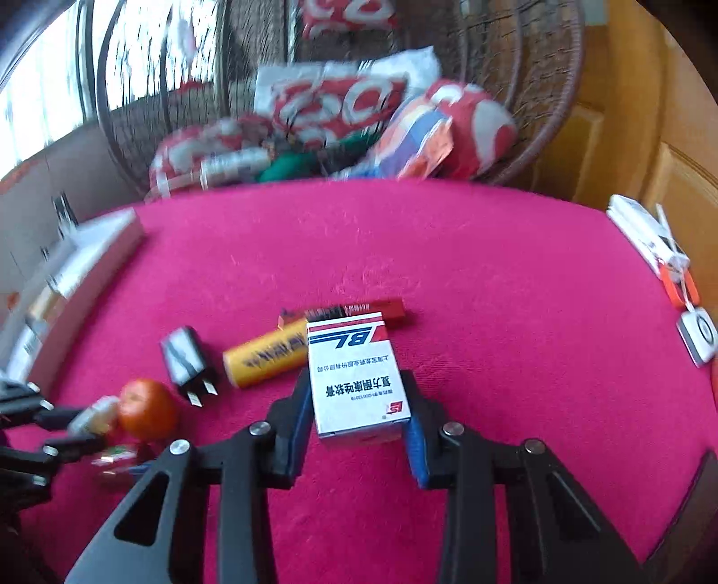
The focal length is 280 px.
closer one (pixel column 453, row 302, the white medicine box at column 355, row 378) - the white medicine box at column 355, row 378
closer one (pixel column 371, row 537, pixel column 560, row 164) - pixel column 371, row 537
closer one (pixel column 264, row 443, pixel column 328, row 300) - pixel column 264, row 443
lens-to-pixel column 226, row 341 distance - 18.6 cm
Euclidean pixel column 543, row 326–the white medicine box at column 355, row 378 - 16.1 cm
